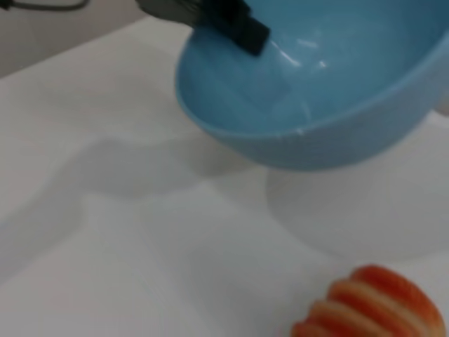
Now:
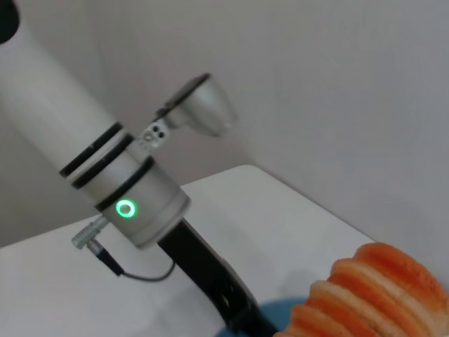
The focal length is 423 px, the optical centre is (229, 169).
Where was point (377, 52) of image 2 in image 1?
out of view
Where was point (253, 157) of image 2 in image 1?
out of view
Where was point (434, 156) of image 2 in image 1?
out of view
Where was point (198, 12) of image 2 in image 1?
out of view
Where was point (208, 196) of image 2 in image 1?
[132, 39]
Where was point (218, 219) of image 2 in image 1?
[147, 62]
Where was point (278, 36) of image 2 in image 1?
out of view
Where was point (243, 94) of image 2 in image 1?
out of view
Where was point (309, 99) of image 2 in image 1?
out of view
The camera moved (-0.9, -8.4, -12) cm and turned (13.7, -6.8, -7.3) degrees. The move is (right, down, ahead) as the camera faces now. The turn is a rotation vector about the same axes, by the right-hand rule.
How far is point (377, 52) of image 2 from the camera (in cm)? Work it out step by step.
Match in image 1: out of view, so can't triangulate
Depth by eye ≈ 45.4 cm
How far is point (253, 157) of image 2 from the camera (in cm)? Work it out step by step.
Match in image 1: out of view, so can't triangulate
Depth by eye ≈ 74.0 cm
